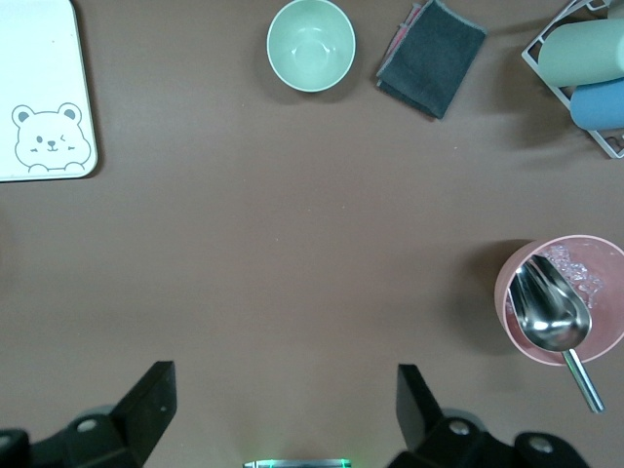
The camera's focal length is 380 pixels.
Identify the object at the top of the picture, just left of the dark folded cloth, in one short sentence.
It is a mint green bowl.
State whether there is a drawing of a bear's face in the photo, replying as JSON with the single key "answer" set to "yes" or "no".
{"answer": "yes"}
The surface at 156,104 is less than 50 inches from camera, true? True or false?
true
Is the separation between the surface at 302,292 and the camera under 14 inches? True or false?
false
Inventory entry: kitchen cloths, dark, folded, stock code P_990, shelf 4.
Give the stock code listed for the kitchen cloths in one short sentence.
The stock code is P_990.
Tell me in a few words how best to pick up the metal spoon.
Grip it by the handle.
